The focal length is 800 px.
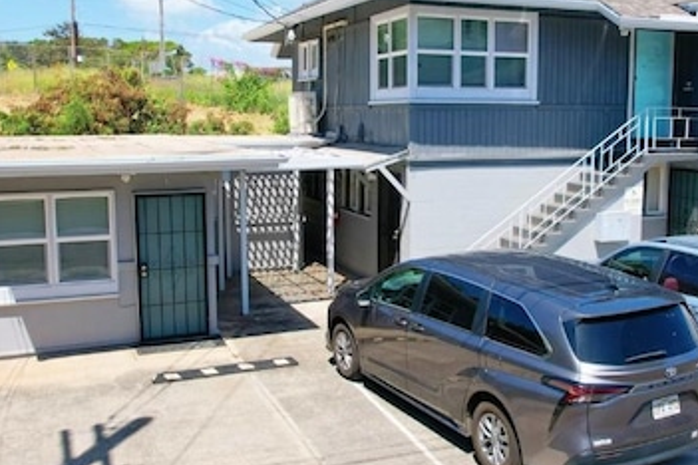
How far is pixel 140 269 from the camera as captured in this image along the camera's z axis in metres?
11.4

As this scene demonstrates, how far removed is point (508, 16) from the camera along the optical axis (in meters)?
14.0

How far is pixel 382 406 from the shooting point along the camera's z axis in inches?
359

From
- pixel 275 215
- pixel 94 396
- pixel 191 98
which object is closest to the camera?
pixel 94 396

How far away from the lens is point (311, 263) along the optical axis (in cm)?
1857

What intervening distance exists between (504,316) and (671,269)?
3.36 m

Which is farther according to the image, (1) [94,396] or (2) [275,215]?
(2) [275,215]

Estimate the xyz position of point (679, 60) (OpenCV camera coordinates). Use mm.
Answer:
(6591, -3434, 15561)

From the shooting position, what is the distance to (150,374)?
10.4m

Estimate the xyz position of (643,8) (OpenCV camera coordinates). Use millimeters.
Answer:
(5378, -4088, 14245)

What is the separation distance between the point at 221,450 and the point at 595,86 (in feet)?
33.4

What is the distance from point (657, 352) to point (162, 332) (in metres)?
7.33

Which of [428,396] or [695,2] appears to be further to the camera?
[695,2]

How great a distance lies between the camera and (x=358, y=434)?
27.5 feet

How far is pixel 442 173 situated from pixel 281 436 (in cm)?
674

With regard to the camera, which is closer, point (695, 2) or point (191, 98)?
point (695, 2)

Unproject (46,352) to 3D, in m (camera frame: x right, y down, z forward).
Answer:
(-4.11, 1.63, 11.27)

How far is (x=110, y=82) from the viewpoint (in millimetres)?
33985

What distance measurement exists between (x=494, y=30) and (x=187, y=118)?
28945 millimetres

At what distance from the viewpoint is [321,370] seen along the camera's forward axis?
34.2 feet

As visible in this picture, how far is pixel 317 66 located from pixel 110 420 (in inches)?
470

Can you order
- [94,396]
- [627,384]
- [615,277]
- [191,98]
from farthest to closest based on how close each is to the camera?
[191,98] > [94,396] > [615,277] > [627,384]

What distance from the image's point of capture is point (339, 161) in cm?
1398
